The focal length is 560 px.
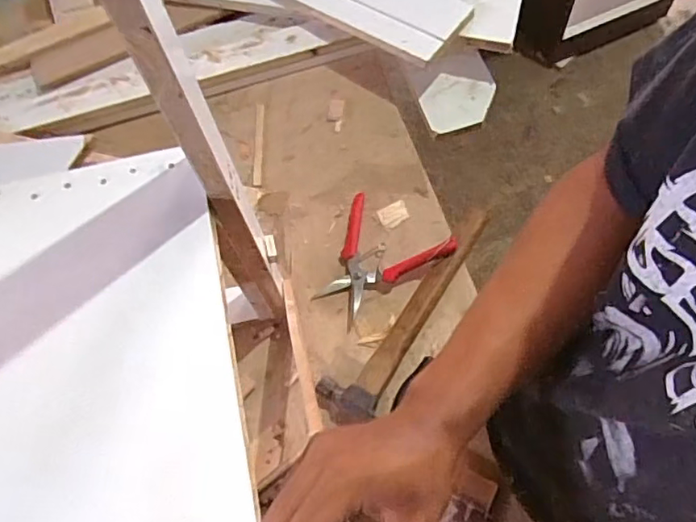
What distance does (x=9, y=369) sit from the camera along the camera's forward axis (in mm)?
386

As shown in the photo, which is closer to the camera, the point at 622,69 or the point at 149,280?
the point at 149,280

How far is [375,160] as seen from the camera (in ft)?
2.575

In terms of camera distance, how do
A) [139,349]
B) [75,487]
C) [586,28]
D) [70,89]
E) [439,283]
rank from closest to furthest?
[75,487] < [139,349] < [439,283] < [70,89] < [586,28]

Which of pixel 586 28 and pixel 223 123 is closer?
pixel 223 123

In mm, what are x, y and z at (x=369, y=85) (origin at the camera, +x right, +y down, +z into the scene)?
(33, -258, 832)

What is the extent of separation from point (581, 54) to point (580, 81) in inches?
2.85

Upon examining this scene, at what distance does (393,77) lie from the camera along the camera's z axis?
2.708ft

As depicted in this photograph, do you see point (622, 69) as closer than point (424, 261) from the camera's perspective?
No

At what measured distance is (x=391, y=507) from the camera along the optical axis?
333mm

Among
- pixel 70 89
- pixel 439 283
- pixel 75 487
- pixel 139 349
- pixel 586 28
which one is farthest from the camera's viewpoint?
pixel 586 28

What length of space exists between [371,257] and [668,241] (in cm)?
46.3

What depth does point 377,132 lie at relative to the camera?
80.1 cm

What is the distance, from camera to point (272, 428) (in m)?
0.656

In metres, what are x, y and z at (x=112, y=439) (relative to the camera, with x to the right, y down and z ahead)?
(-0.149, 0.113, 0.364)

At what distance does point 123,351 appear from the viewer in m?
0.390

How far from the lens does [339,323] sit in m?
0.699

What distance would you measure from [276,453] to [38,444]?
31.5cm

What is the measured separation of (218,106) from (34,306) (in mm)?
505

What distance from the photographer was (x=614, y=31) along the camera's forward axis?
61.77 inches

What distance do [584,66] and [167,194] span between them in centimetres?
149.5

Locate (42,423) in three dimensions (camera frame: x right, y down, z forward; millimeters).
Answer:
(-196, 104, 370)

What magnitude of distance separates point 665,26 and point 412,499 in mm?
1713
